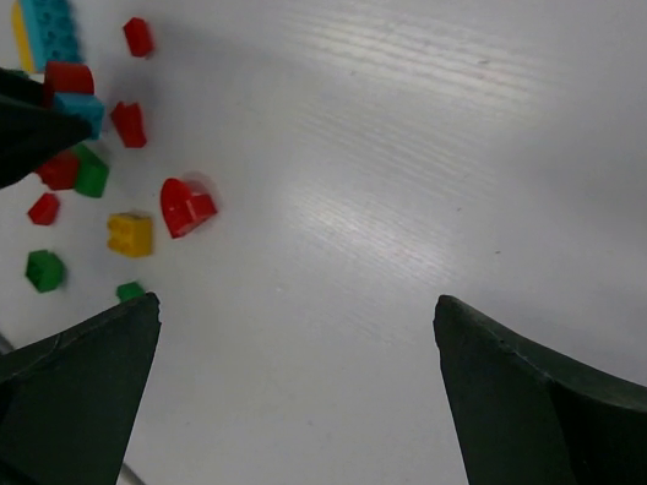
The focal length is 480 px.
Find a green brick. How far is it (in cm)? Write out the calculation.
Pixel: (45, 271)
Endpoints: (45, 250), (45, 292)
Span in the image = 292 - 250 = 42 px
True span: about 4.3 cm
Distance = focal length * true span / span in the image = 480 * 4.3 / 42 = 49.1 cm
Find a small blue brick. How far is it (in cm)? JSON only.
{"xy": [83, 105], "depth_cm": 36.1}
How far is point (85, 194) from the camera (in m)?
0.428
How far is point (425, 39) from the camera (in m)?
0.250
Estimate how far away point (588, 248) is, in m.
0.224
